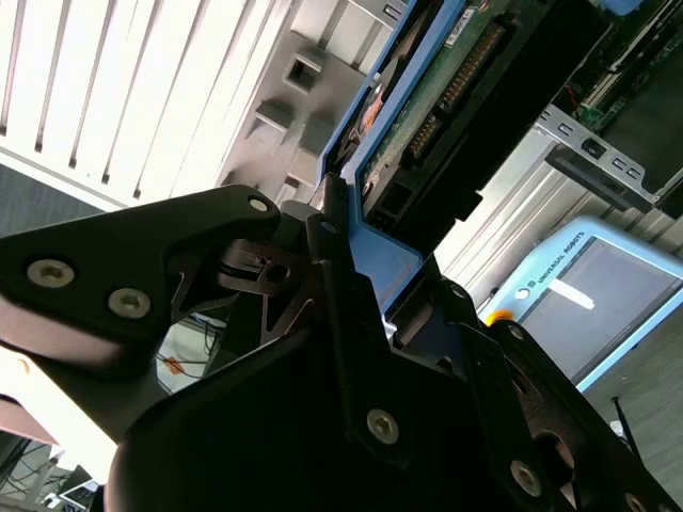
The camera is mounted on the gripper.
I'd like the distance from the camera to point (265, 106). 17.7 in
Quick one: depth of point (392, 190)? 5.0 in
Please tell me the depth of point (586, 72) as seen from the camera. 14.9 in
